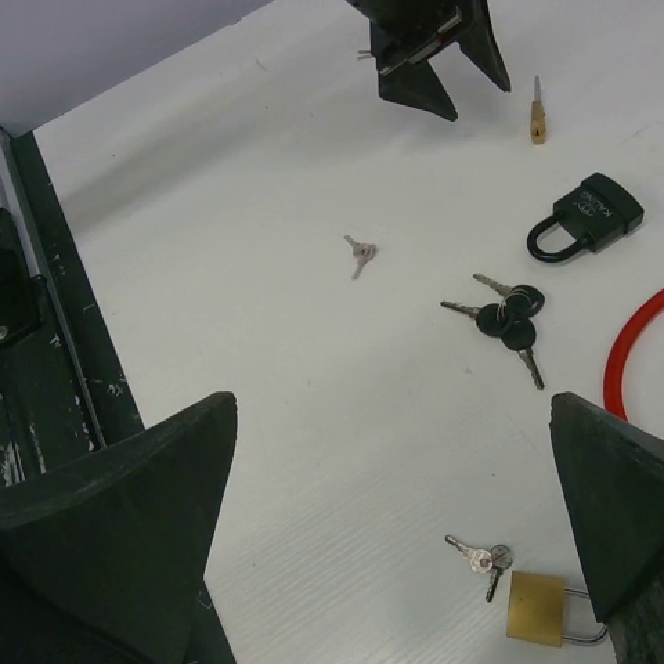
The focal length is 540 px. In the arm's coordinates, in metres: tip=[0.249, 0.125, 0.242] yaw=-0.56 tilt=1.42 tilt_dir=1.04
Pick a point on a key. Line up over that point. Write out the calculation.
Key: at (479, 559)
Going straight down, the gripper lands at: (464, 552)
Error right in the image ≈ 0.010 m
Error up in the image ≈ -0.004 m
Image right, in the arm's axes = (cos(yaw), sin(yaw)) = (cos(-0.56), sin(-0.56)) = (0.847, -0.531)
Image up, in the arm's axes = (-sin(yaw), cos(yaw)) = (0.531, 0.847)
Move = error right × image right + error up × image up = 0.010 × (0.847, -0.531) + (-0.004) × (0.531, 0.847) = (0.006, -0.009) m
New position = tip + move = (0.249, 0.125) + (0.006, -0.009) = (0.255, 0.116) m
Distance to move = √(0.006² + (-0.009)²) = 0.011 m
Already lined up (within 0.02 m)? 0.011 < 0.02, so yes
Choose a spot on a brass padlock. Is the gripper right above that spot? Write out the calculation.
Brass padlock: at (537, 598)
Going straight down, the gripper lands at: (464, 552)
Error right in the image ≈ 0.042 m
Error up in the image ≈ -0.028 m
Image right, in the arm's axes = (cos(yaw), sin(yaw)) = (cos(-0.56), sin(-0.56)) = (0.847, -0.531)
Image up, in the arm's axes = (-sin(yaw), cos(yaw)) = (0.531, 0.847)
Move = error right × image right + error up × image up = 0.042 × (0.847, -0.531) + (-0.028) × (0.531, 0.847) = (0.021, -0.046) m
New position = tip + move = (0.249, 0.125) + (0.021, -0.046) = (0.270, 0.079) m
Distance to move = √(0.021² + (-0.046)²) = 0.051 m
Lined up (within 0.02 m)? 0.051 ≥ 0.02, so no
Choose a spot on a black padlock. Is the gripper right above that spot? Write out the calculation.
Black padlock: at (599, 210)
Going straight down, the gripper lands at: (464, 552)
Error right in the image ≈ 0.125 m
Error up in the image ≈ 0.247 m
Image right, in the arm's axes = (cos(yaw), sin(yaw)) = (cos(-0.56), sin(-0.56)) = (0.847, -0.531)
Image up, in the arm's axes = (-sin(yaw), cos(yaw)) = (0.531, 0.847)
Move = error right × image right + error up × image up = 0.125 × (0.847, -0.531) + 0.247 × (0.531, 0.847) = (0.237, 0.143) m
New position = tip + move = (0.249, 0.125) + (0.237, 0.143) = (0.486, 0.268) m
Distance to move = √(0.237² + 0.143²) = 0.277 m
Lined up (within 0.02 m)? 0.277 ≥ 0.02, so no
